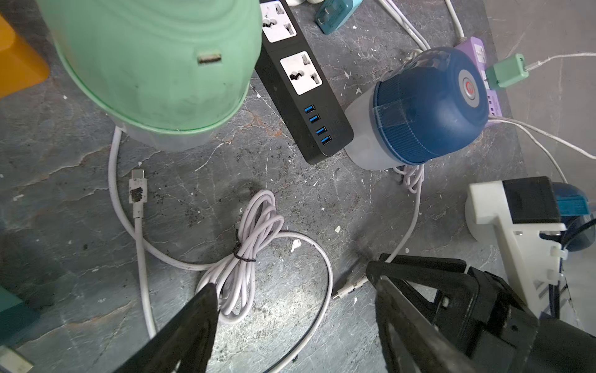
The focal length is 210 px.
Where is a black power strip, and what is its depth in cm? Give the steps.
Pixel: (288, 69)
Opposite edges: (268, 92), (319, 65)
Span in pixels = sqrt((319 - 268)**2 + (92 - 65)**2) = 58 px
Actual span ~ 5.6 cm
Depth = focal length * actual span / span in pixels = 210 * 5.6 / 58 = 20.3 cm
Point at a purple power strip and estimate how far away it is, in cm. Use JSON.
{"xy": [472, 47], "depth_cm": 38.4}
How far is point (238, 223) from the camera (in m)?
0.178
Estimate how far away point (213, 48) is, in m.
0.079
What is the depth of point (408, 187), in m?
0.284
